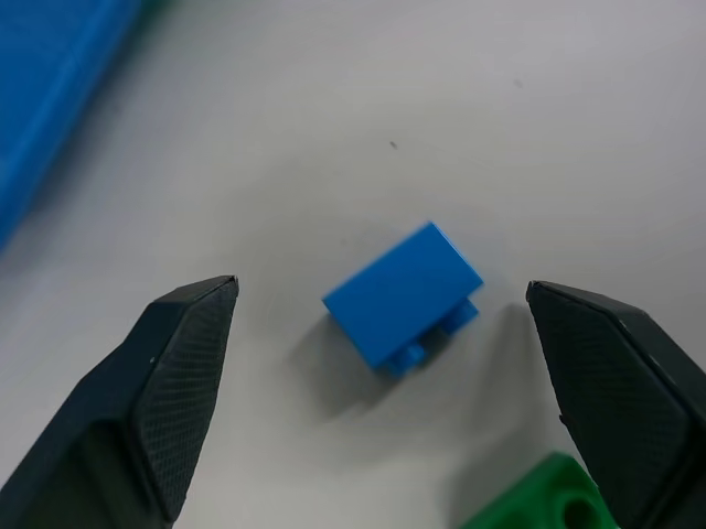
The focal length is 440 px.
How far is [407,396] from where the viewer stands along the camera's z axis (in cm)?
10.3

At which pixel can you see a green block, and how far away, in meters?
(541, 497), 0.087 meters

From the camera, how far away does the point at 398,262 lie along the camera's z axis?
0.314 ft

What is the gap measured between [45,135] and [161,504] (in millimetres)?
91

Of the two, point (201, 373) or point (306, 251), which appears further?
point (306, 251)

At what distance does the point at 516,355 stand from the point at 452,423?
2.2 centimetres

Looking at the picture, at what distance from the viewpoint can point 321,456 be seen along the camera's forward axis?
0.100m

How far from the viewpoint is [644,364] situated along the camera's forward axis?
0.209 feet

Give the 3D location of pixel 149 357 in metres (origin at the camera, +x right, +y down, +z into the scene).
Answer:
(-0.029, 0.013, 0.063)

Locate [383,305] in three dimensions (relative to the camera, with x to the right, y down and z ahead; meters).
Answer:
(0.007, 0.009, 0.094)

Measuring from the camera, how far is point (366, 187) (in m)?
0.115

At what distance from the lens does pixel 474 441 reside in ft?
0.320

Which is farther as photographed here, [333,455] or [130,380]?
[333,455]

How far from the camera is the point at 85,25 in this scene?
0.108 m

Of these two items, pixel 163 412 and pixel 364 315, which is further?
pixel 364 315

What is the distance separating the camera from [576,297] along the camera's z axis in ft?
0.273

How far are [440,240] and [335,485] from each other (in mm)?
60

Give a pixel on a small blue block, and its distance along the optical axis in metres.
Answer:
(403, 295), 0.094 metres

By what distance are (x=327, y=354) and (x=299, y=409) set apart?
0.014 m
